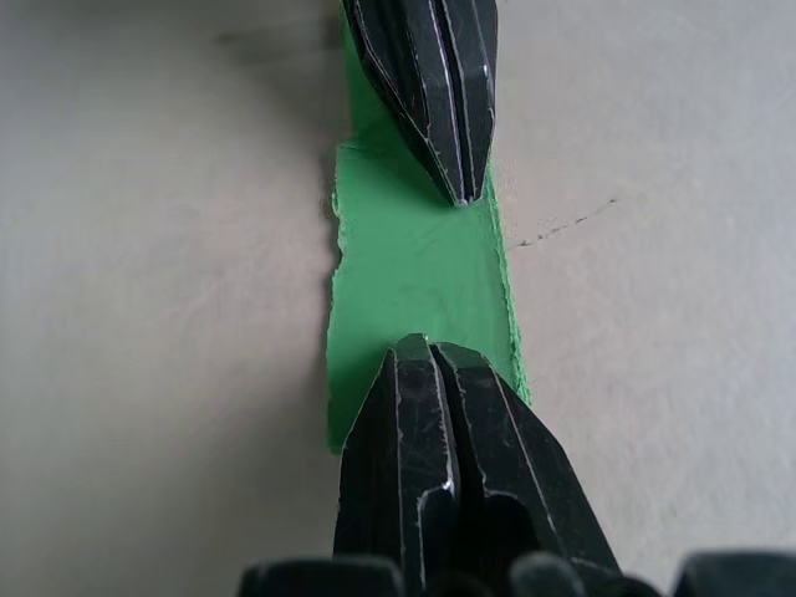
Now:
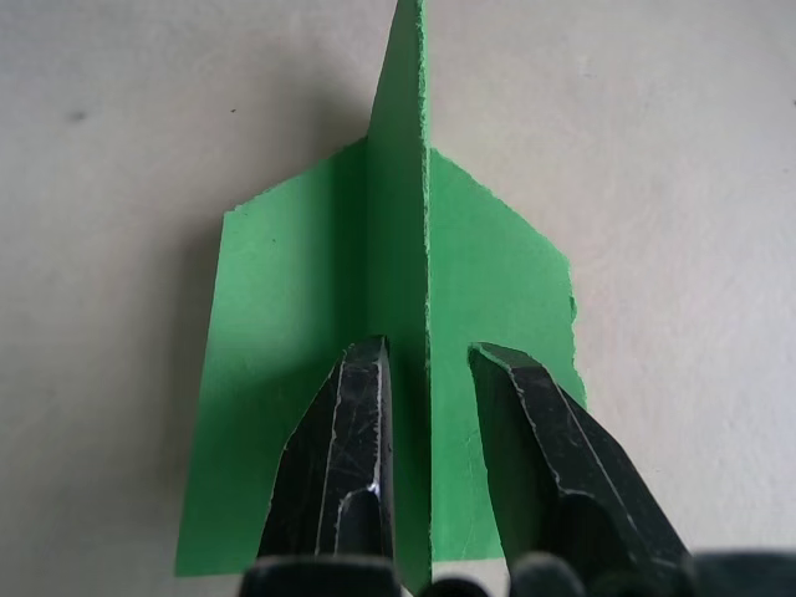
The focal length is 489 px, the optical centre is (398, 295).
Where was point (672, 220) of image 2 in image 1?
out of view
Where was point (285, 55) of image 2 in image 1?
out of view
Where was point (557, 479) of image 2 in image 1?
on the gripper
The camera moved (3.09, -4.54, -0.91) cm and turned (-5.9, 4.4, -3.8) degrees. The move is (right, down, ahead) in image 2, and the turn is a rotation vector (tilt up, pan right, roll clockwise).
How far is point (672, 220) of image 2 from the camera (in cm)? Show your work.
In image 1: out of view, so can't triangulate
Estimated depth ~ 15.4 cm
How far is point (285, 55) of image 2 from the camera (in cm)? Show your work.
In image 1: out of view, so can't triangulate
Estimated depth ~ 15.4 cm
